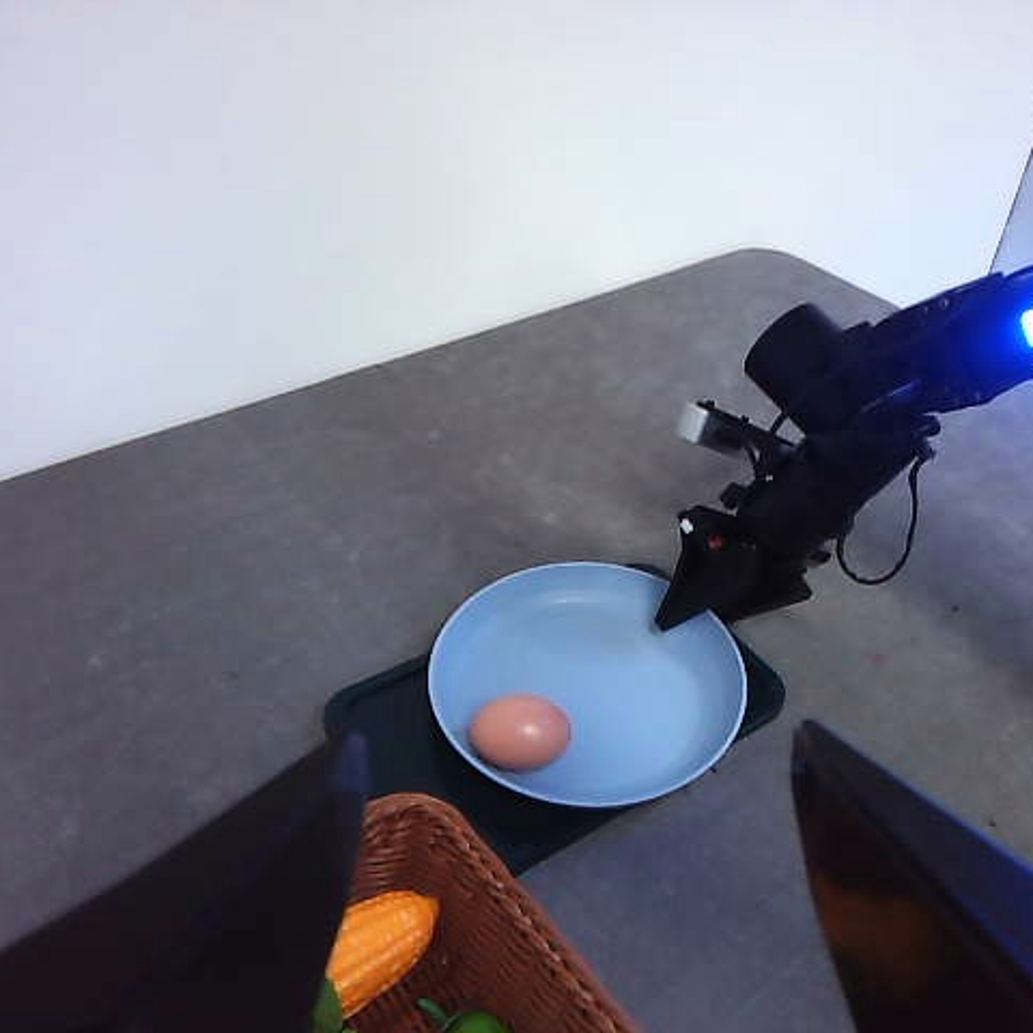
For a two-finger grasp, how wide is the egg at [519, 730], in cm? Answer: That'd be about 5.9 cm.
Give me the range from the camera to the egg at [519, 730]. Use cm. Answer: Approximately 57.3 cm.
